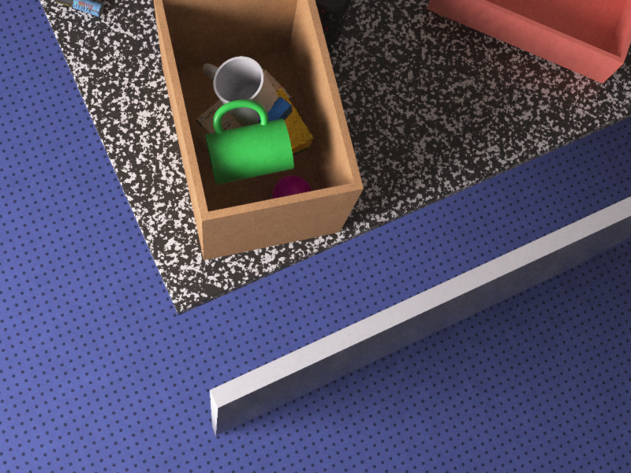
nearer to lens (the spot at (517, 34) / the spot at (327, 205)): the spot at (327, 205)
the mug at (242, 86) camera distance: 1.22m
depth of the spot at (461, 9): 1.38m
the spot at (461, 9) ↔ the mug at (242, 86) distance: 0.39m
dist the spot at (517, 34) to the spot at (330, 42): 0.29m
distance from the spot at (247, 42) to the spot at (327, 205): 0.31m
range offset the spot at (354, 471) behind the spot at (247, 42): 0.79m
